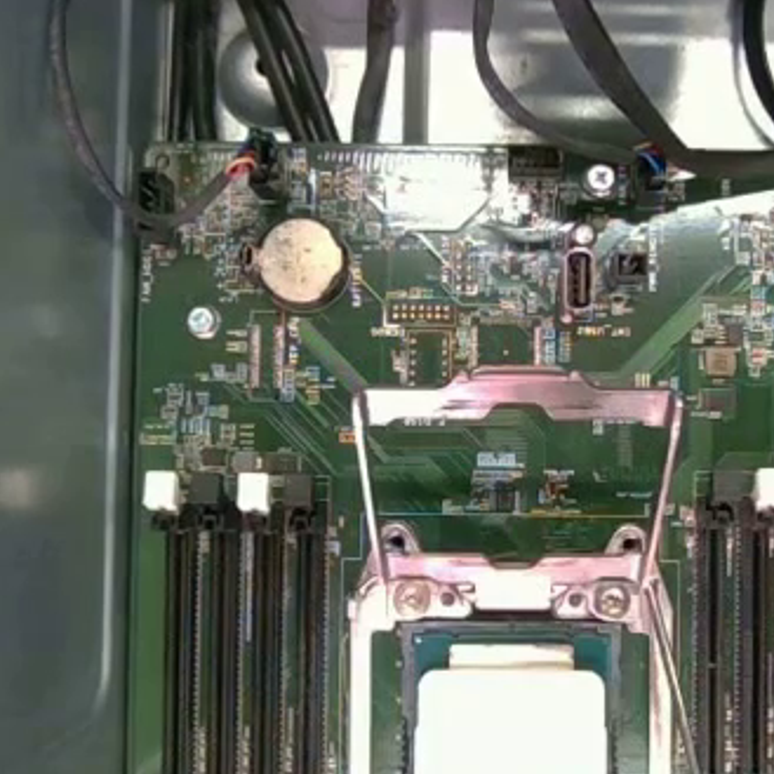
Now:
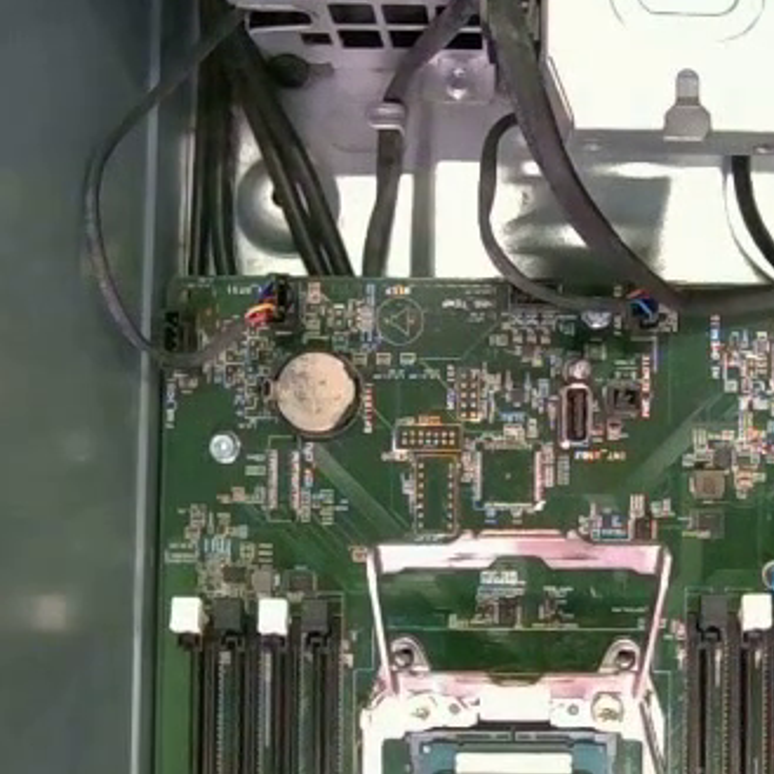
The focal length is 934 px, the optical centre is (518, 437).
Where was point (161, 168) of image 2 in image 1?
[136, 28]
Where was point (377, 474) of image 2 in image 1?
[367, 350]
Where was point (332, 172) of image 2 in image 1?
[320, 43]
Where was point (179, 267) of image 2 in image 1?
[157, 138]
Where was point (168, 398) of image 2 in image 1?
[144, 271]
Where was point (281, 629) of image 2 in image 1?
[262, 506]
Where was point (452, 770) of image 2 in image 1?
[446, 662]
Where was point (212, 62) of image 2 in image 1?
out of view
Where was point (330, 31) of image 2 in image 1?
out of view
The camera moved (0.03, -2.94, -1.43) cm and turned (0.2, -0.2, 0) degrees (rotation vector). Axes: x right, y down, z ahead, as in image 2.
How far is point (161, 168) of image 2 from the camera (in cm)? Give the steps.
Same point in image 1: (136, 28)
Lens distortion: small
Corrected for the turn = (136, 28) rotated by (-0.2, 0.2, 0) degrees = (140, 32)
Shift in y = 32 − 168 = -136 px
Pixels from centre = 32 − 437 = -405 px
Depth = (focal length × move down − pixels from centre × move ahead) / shift = (934 × (-2.94) − (-405) × (-1.43)) / (-136) = (-2745.96 − 579.15) / (-136) = -3325.11 / (-136) = 24.4 cm
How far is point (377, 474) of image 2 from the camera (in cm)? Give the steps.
Same point in image 1: (367, 350)
Lens distortion: small
Corrected for the turn = (367, 350) rotated by (-0.2, 0.2, 0) degrees = (370, 353)
Shift in y = 353 − 474 = -121 px
Pixels from centre = 353 − 437 = -84 px
Depth = (focal length × move down − pixels from centre × move ahead) / shift = (934 × (-2.94) − (-84) × (-1.43)) / (-121) = (-2745.96 − 120.12) / (-121) = -2866.08 / (-121) = 23.7 cm
